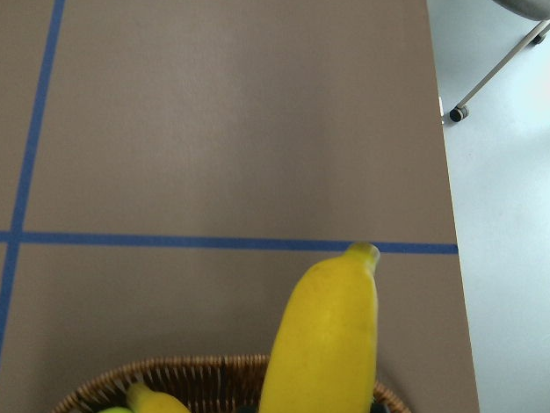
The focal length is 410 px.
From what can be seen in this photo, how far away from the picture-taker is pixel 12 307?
32.8 cm

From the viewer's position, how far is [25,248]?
34.2 cm

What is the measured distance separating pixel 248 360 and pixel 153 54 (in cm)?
30.6

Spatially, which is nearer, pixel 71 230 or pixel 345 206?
pixel 71 230

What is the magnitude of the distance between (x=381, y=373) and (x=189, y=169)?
25.1cm

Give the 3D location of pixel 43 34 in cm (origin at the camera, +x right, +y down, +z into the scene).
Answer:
(-22.9, -17.0, 39.8)

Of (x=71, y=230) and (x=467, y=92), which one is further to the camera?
(x=467, y=92)

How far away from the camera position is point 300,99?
1.358ft

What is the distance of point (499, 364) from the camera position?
46.42 inches

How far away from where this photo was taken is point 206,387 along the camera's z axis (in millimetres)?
311

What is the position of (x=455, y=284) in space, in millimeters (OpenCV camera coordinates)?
(170, 73, 382)

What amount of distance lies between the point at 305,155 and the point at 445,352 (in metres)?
0.22

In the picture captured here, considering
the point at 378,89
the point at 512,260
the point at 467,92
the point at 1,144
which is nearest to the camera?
the point at 1,144

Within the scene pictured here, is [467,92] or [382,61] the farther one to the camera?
[467,92]

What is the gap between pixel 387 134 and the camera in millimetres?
415

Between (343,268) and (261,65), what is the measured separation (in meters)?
0.32

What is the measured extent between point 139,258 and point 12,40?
25.2 cm

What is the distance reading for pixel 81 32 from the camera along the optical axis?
1.325ft

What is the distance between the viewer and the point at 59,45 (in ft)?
1.30

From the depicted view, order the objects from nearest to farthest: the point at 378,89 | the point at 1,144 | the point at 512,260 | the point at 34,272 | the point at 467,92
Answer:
the point at 34,272 < the point at 1,144 < the point at 378,89 < the point at 512,260 < the point at 467,92

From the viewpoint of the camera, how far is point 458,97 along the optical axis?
1.44 meters

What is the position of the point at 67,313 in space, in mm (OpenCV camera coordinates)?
(-170, 88, 332)

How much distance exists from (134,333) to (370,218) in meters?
0.23
